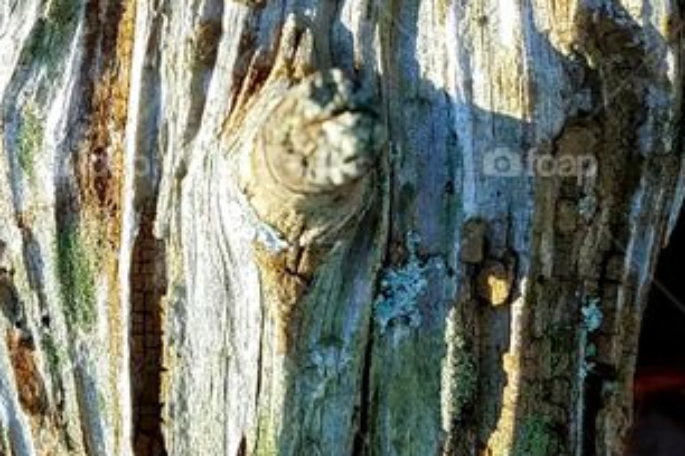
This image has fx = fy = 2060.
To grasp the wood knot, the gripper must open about 1.5 cm.
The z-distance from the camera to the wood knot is 16.6 cm.
